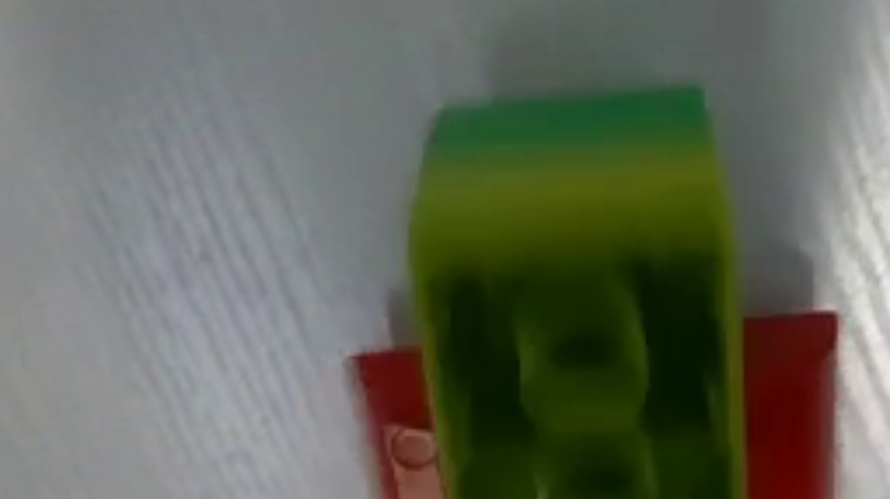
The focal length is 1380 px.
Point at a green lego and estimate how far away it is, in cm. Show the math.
Position in the image: (567, 228)
Endpoints: (434, 415), (740, 391)
Span in pixels = sqrt((740 - 434)^2 + (415 - 391)^2) = 307 px
Physical span ≈ 3.3 cm
Distance from the camera = focal length * physical span / span in pixels = 1380 * 3.3 / 307 = 14.8 cm
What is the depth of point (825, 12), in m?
0.168
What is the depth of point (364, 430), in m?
0.193
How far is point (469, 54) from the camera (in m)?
0.172
